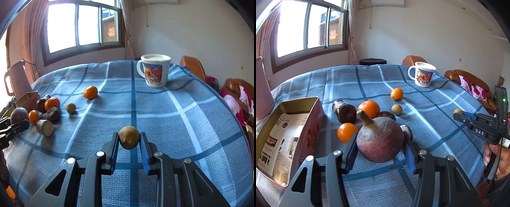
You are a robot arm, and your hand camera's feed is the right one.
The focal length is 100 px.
| sensor-to-big purple root located at (380, 140) distance (metres) | 0.080 |
| more distant of pixel (385, 99) / pixel (414, 60) | pixel (414, 60) |
| pixel (358, 40) or pixel (311, 100) farther away | pixel (358, 40) |
| Distance (pixel (358, 40), the big purple root located at (380, 140)) (metres) | 2.697 |
